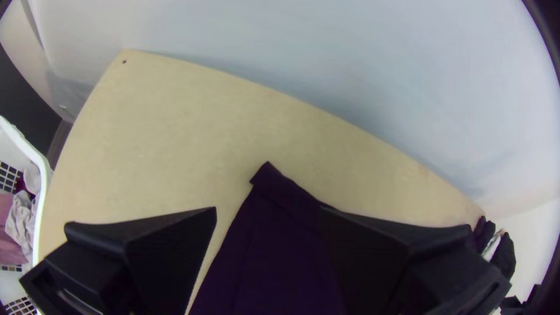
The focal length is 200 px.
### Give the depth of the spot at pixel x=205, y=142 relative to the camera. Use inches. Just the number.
8.9

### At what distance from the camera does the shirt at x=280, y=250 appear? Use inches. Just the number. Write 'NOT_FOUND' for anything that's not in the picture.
8.2

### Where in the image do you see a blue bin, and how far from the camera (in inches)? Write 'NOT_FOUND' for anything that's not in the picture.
NOT_FOUND

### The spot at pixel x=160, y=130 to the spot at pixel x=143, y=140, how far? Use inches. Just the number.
1.0

